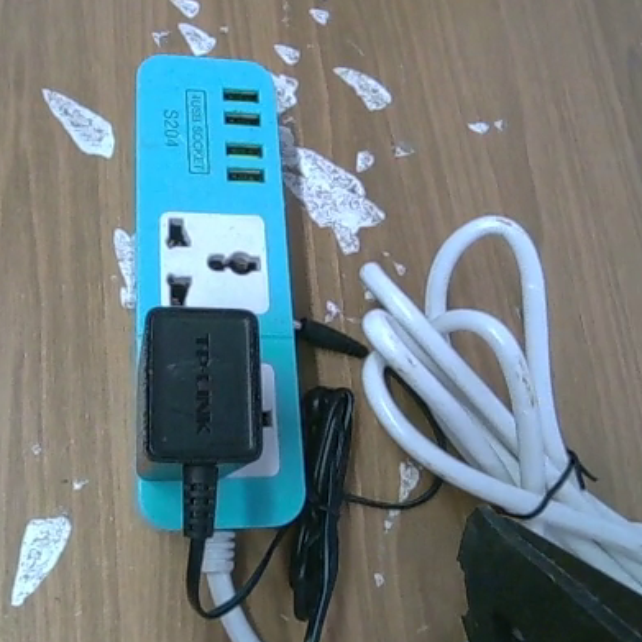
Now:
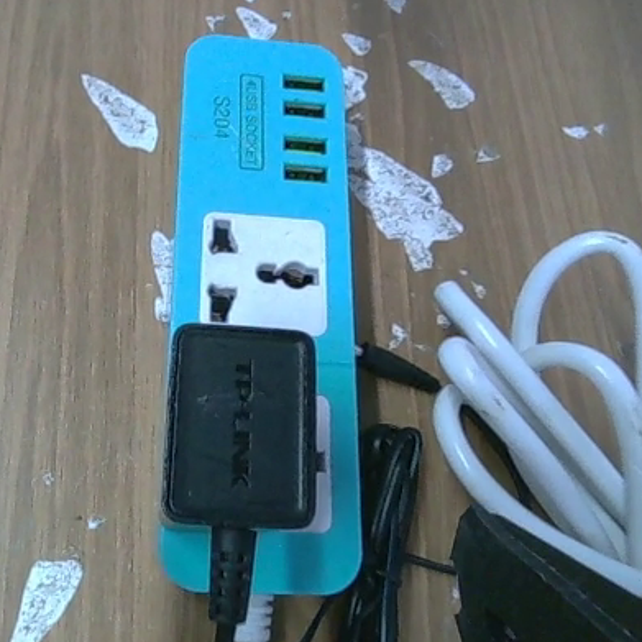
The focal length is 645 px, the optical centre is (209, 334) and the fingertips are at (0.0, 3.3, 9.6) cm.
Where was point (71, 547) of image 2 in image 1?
[60, 506]
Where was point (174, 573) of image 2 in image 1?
[151, 518]
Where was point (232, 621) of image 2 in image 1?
[202, 537]
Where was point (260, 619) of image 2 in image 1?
[225, 552]
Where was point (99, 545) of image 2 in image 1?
[84, 503]
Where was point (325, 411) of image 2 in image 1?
[270, 376]
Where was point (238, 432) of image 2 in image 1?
[200, 391]
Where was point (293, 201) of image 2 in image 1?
[236, 199]
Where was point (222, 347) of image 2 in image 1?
[185, 324]
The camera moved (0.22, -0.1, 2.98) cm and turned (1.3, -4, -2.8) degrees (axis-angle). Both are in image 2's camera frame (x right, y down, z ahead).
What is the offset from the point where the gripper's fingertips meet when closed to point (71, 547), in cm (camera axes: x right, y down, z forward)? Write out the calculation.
In image 1: (60, 506)
Lens distortion: small
With the camera's turn undone = (60, 506) rotated by (-1.3, 4, 2.8) degrees = (98, 513)
Disparity in y = 513 - 547 = -34 px
Pixels from centre = 513 - 334 = 179 px
Depth = (focal length · move down - pixels from centre · move ahead) / disparity = (645 · (-0.1) - 179 · 2.98) / (-34) = (-64.5 - 533.42) / (-34) = -597.92 / (-34) = 17.6 cm
Right of the camera = (x - centre x) · depth / focal length = (71 - 209) · 17.6 / 645 = -3.8 cm
Down from the camera = (y - centre y) · depth / focal length = (547 - 334) · 17.6 / 645 = 5.8 cm
From the fingertips = (right, down, depth) - fingertips = (-3.8, 5.8, 17.6) - (0.0, 3.3, 9.6) = (-3.8, 2.5, 8.0) cm
Would the fingertips close on that exact spot? no
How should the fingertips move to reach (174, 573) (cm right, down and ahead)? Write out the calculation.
In image 1: (151, 518)
Lens distortion: small
With the camera's turn undone = (151, 518) rotated by (-1.3, 4, 2.8) degrees = (187, 531)
Disparity in y = 531 - 573 = -42 px
Pixels from centre = 531 - 334 = 197 px
Depth = (focal length · move down - pixels from centre · move ahead) / disparity = (645 · (-0.1) - 197 · 2.98) / (-42) = (-64.5 - 587.06) / (-42) = -651.56 / (-42) = 15.5 cm
Right of the camera = (x - centre x) · depth / focal length = (174 - 209) · 15.5 / 645 = -0.8 cm
Down from the camera = (y - centre y) · depth / focal length = (573 - 334) · 15.5 / 645 = 5.7 cm
From the fingertips = (right, down, depth) - fingertips = (-0.8, 5.7, 15.5) - (0.0, 3.3, 9.6) = (-0.8, 2.4, 5.9) cm
Would the fingertips close on that exact spot? no
